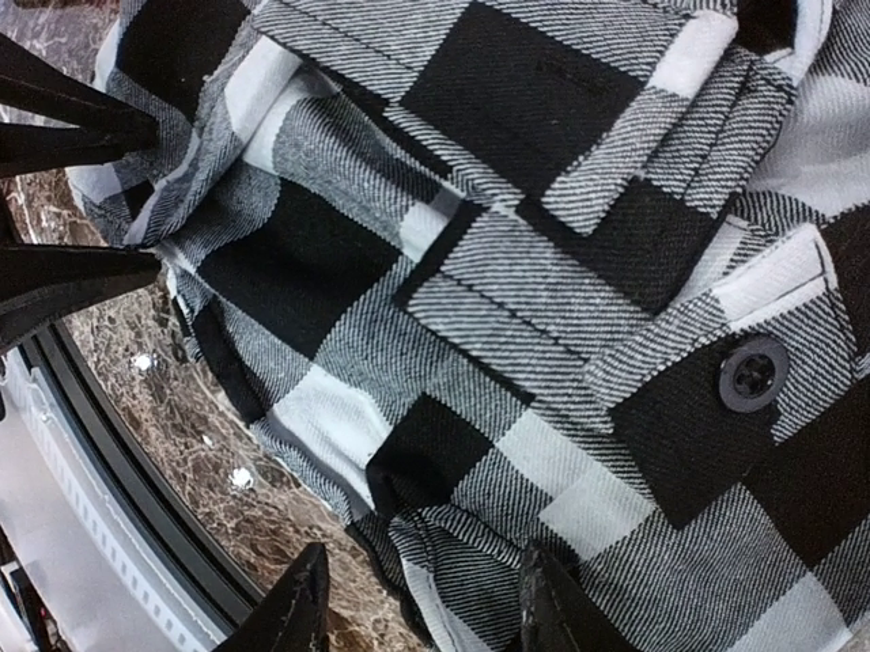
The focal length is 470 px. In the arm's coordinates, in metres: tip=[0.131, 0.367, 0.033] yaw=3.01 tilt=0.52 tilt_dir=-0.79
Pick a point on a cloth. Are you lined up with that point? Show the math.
Cloth: at (472, 238)
Where the gripper would land: (424, 562)
Error right in the picture ≈ 0.011 m
Error up in the picture ≈ 0.068 m
Picture right, in the arm's axes = (cos(yaw), sin(yaw)) = (cos(3.01), sin(3.01)) = (-0.991, 0.131)
Picture up, in the arm's axes = (-sin(yaw), cos(yaw)) = (-0.131, -0.991)
Move = error right * picture right + error up * picture up = 0.011 * (-0.991, 0.131) + 0.068 * (-0.131, -0.991) = (-0.020, -0.066) m
New position = tip + move = (0.131, 0.367) + (-0.020, -0.066) = (0.111, 0.301) m
Length of the move = sqrt((-0.020)^2 + (-0.066)^2) = 0.069 m
Lined up (within 0.02 m)? 0.069 >= 0.02, so no
